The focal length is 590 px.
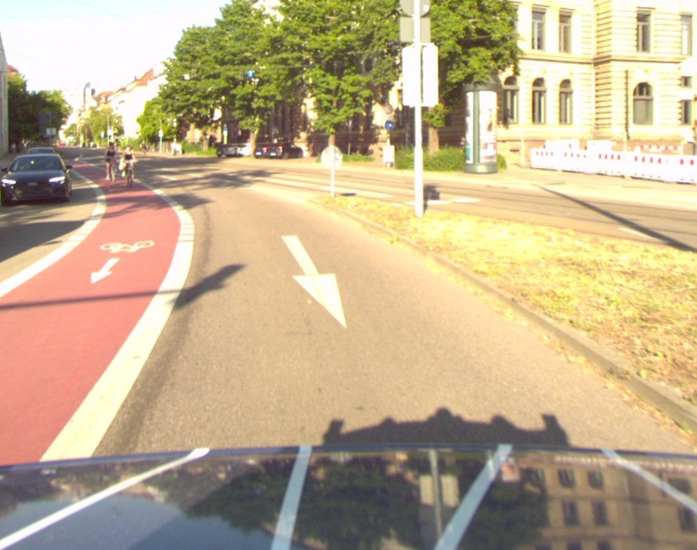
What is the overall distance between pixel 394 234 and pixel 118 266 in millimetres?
4230

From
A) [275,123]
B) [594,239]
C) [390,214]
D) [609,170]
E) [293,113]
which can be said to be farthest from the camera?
[275,123]

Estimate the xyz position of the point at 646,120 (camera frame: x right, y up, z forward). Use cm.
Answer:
(1973, 1035, 3941)

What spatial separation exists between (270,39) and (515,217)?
2989 centimetres

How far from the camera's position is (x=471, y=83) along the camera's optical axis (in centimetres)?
2788

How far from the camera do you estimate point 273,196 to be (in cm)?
1785

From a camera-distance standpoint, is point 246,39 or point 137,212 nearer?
point 137,212

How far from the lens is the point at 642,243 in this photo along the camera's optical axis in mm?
9991

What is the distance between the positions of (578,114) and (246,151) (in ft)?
104

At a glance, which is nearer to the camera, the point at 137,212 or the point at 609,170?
the point at 137,212

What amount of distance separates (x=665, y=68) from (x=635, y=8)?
4.56m

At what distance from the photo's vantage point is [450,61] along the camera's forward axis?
2722 cm

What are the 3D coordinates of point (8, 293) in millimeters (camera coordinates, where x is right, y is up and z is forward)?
(-4057, -218, 6903)

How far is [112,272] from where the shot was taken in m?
7.92

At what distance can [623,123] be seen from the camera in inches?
1511

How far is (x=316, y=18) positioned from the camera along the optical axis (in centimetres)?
3714

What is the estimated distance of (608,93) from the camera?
37977 millimetres

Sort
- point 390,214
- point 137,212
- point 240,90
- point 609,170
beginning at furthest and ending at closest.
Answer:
point 240,90 → point 609,170 → point 137,212 → point 390,214

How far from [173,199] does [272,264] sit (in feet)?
34.2

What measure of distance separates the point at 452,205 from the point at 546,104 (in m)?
26.7

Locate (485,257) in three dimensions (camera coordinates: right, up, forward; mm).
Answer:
(1761, 270, 7950)

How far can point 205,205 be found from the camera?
15.6m

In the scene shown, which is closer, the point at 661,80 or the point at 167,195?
the point at 167,195
